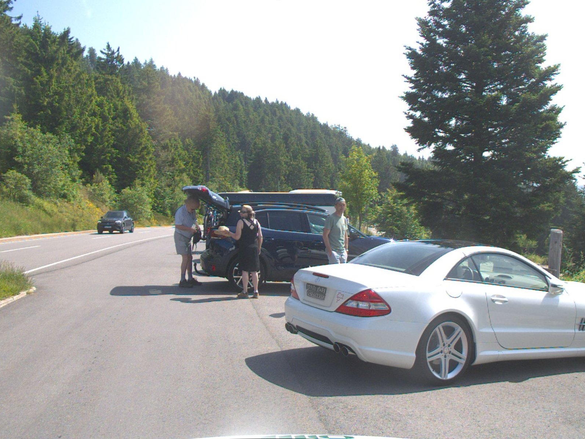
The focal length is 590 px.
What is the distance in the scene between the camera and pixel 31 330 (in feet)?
24.3

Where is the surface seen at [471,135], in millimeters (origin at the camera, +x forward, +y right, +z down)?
(19362, 5806, -2606)

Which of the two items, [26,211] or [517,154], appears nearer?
[517,154]

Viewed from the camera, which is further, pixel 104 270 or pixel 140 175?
pixel 140 175

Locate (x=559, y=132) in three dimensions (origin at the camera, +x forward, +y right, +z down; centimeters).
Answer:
(1977, 884, -273)

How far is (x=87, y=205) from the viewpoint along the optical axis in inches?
2364

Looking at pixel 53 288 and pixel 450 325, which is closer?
pixel 450 325

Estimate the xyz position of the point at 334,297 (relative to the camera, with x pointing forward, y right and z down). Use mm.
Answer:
(5753, 406, 719)

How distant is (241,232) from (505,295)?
5442mm

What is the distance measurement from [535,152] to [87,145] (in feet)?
198

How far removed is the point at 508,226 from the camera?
61.4 ft

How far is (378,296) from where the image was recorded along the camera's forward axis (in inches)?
212

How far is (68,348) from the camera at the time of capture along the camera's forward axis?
6.57 meters

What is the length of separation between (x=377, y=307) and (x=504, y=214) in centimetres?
1453

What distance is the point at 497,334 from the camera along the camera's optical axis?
5.91 metres

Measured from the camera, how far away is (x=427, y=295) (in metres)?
5.59

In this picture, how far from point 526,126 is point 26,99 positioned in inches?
2072

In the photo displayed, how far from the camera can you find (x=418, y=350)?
5426 mm

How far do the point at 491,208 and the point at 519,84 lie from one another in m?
4.92

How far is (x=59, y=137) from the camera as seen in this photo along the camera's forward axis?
57088mm

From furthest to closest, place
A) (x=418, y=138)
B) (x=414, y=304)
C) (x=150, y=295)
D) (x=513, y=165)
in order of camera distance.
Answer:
(x=418, y=138) → (x=513, y=165) → (x=150, y=295) → (x=414, y=304)

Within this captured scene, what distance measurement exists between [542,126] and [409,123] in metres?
4.20

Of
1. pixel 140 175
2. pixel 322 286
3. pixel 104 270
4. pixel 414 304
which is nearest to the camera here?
pixel 414 304
